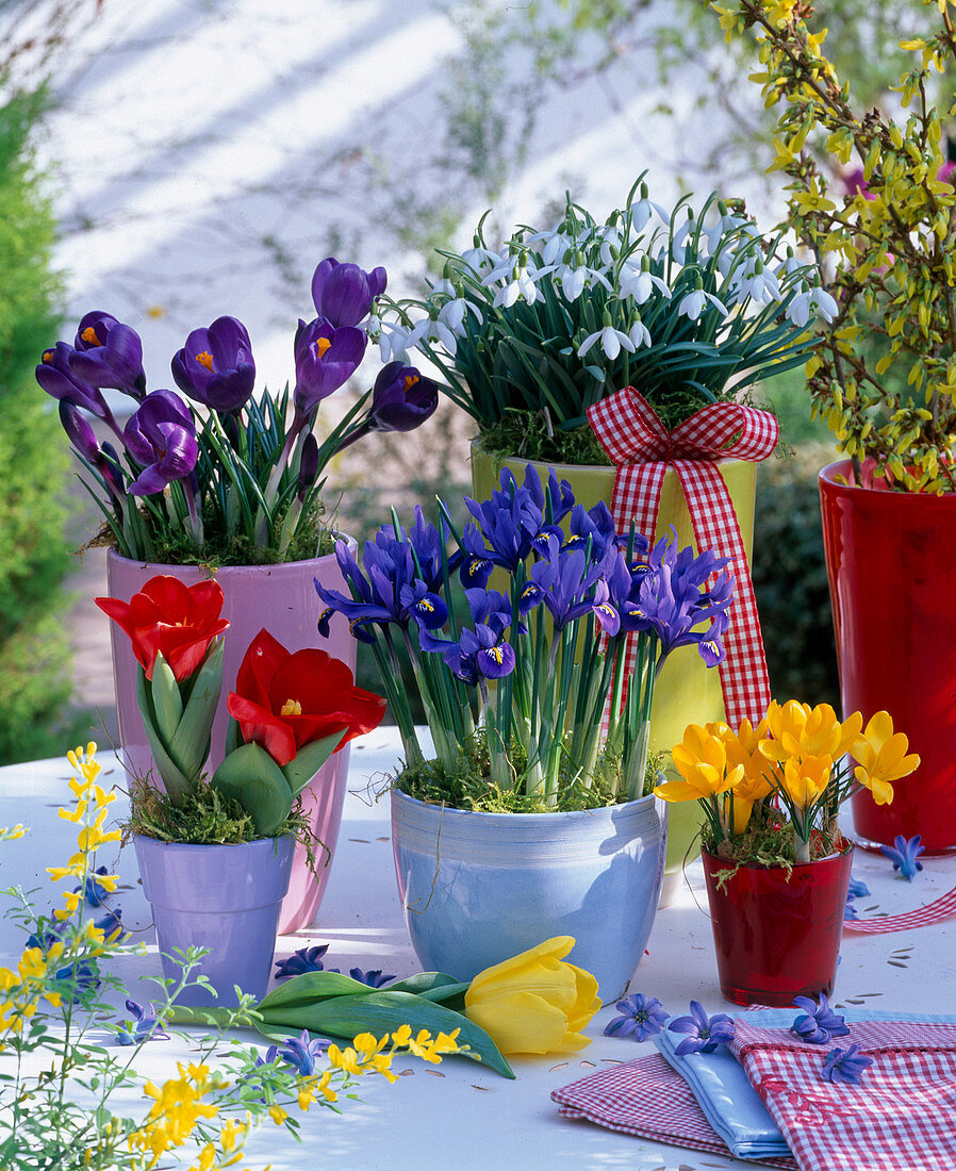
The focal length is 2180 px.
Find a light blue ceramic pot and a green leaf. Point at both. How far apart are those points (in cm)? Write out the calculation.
Light blue ceramic pot: pixel (529, 883), depth ≈ 91.7 cm
Green leaf: pixel (388, 1020), depth ≈ 89.7 cm
Offset in the image plane ≈ 8.0 cm
Depth offset = 91.7 - 89.7 = 2.0 cm
Straight-line distance = √(offset in the image plane² + depth offset²) = √(8.0² + 2.0²) = 8.2 cm
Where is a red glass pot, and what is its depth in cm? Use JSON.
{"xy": [777, 927], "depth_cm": 93.1}
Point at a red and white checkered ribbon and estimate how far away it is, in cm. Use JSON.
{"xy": [704, 508], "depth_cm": 101.1}
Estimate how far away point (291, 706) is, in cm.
92.0
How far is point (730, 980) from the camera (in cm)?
95.2
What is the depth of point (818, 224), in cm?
110.9
